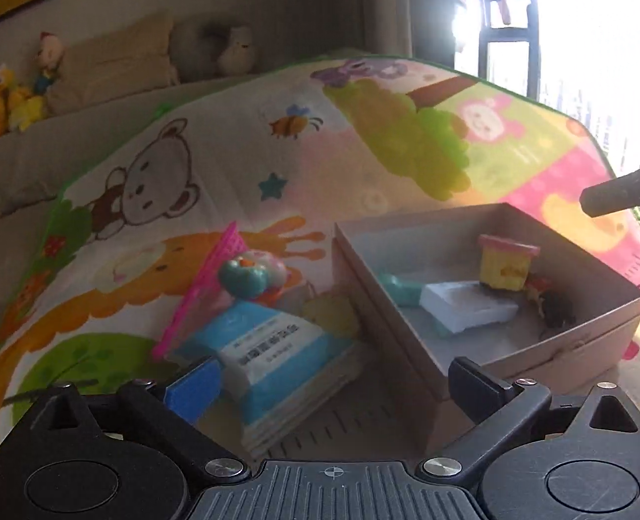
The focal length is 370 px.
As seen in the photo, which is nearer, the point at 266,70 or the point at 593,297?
the point at 593,297

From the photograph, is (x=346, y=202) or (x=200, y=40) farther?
(x=200, y=40)

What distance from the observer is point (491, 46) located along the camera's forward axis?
2.649 metres

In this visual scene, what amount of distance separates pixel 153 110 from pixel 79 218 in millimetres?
535

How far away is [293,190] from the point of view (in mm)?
542

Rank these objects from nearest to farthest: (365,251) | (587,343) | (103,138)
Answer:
(587,343)
(365,251)
(103,138)

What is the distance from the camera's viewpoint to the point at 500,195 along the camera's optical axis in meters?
0.463

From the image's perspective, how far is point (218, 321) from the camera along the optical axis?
254 millimetres

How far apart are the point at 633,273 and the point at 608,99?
6.856 ft

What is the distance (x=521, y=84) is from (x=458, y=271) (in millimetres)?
2892

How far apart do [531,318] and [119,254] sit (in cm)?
52.4

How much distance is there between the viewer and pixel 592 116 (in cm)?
177.1

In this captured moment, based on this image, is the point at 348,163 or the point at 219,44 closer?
the point at 348,163

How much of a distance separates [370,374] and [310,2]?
1373mm

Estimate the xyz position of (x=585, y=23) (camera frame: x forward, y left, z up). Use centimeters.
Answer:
(147.4, -160.7, 147.7)

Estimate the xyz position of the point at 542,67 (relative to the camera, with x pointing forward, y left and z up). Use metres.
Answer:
(2.145, -1.652, 1.473)

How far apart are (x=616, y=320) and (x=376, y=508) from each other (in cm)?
24.1

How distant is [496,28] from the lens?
96.02 inches

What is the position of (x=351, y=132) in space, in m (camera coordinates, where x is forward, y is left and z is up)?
(0.535, -0.047, 0.191)

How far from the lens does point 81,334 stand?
0.993 feet

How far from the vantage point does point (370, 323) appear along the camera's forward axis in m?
0.255

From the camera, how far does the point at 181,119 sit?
646mm

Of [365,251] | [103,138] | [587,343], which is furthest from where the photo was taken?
[103,138]
